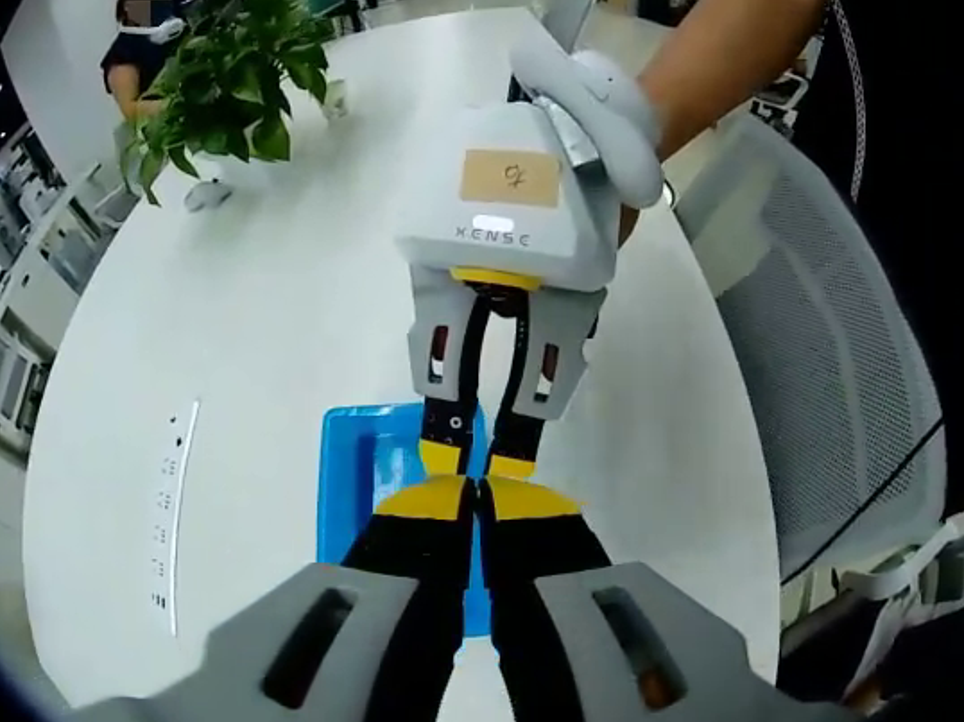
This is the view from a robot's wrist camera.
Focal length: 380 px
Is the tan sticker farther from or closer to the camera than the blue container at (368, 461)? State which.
Closer
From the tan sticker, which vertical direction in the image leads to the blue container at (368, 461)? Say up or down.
Down
